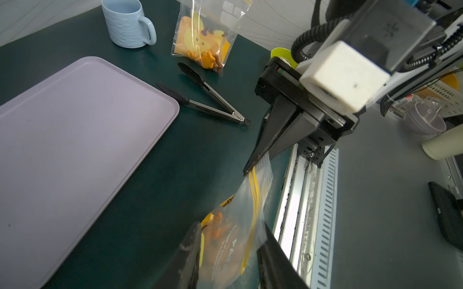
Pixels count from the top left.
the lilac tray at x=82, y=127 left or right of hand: Left
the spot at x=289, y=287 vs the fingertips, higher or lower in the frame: Lower
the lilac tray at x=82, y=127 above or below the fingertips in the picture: Above
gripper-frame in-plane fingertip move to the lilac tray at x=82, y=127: 295 millimeters to the left, 40 millimeters down
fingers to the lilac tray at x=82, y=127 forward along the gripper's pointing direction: 241 millimeters
